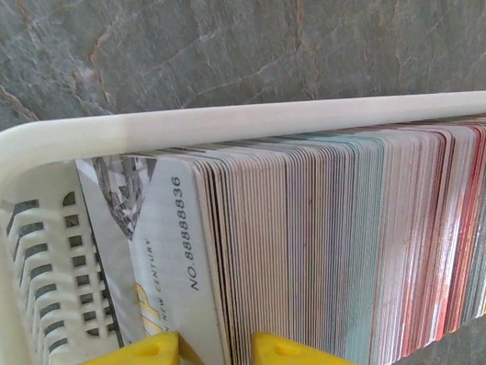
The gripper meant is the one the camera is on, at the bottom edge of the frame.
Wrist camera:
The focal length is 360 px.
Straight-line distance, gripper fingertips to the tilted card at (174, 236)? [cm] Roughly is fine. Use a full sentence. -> The tilted card at (174, 236) sits 3 centimetres from the gripper's fingertips.
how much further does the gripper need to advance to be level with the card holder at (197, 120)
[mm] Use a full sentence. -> The approach depth from the fingertips to the card holder at (197, 120) is about 18 millimetres.
